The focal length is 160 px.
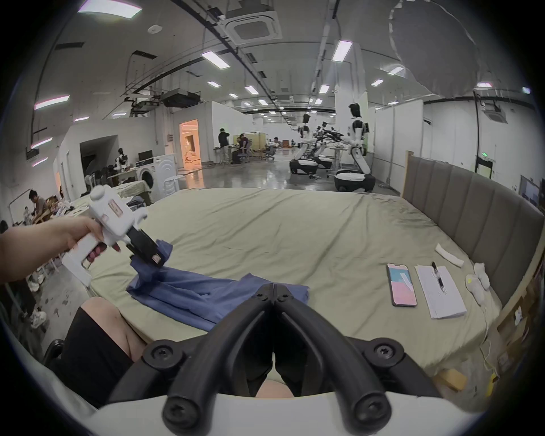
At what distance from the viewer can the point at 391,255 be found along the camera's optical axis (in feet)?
1.517

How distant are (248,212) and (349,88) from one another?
666.5 centimetres

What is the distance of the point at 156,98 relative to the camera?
4.663m

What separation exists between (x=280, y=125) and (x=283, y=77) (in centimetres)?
285.8

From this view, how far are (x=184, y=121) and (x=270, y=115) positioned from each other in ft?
14.449

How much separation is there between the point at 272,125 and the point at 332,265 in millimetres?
8175

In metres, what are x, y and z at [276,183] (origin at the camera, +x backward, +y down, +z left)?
(-3.498, -0.767, -0.080)

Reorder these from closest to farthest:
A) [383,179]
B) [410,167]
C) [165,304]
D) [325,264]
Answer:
[165,304]
[325,264]
[410,167]
[383,179]

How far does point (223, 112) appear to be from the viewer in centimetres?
681.4

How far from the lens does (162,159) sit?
2.371 metres

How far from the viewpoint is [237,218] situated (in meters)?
0.770

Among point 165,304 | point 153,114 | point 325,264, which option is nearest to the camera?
point 165,304

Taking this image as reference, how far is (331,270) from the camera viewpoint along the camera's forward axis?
439 mm

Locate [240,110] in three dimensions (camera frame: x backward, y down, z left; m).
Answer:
(-7.209, -5.687, 1.693)

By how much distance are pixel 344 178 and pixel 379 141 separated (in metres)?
2.079

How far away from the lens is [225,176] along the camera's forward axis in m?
4.675

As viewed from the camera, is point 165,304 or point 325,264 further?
point 325,264

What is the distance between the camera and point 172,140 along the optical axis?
258.39 inches

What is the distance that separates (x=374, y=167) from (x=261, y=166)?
384.4 centimetres

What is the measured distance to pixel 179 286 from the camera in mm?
363

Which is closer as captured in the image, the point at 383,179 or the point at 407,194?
the point at 407,194

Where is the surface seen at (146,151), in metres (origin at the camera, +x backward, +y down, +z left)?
(-5.536, -3.062, 5.773)

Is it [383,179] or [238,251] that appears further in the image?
[383,179]
